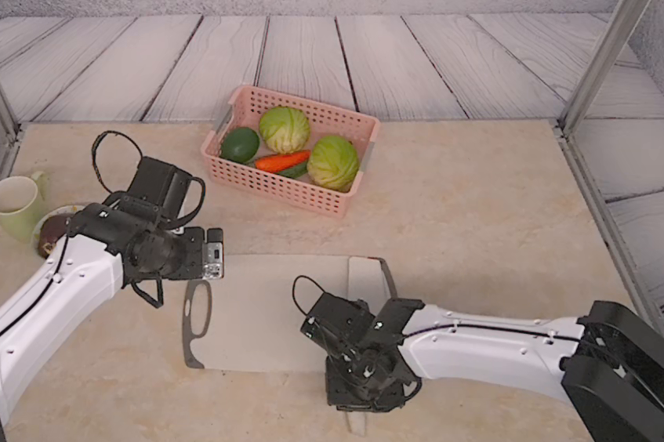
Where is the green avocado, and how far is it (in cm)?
(239, 143), 114.4 cm
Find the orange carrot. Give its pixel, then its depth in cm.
(272, 164), 112.9 cm
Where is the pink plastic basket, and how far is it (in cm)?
(248, 104), 122.1 cm
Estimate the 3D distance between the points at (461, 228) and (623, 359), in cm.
56.4
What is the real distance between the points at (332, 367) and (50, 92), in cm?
79.7
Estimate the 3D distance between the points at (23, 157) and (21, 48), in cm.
22.1
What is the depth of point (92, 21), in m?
1.087
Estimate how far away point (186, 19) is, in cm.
108.7
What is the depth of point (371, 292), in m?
0.978
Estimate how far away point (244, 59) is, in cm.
114.8
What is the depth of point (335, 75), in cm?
118.1
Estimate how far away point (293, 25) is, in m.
1.093
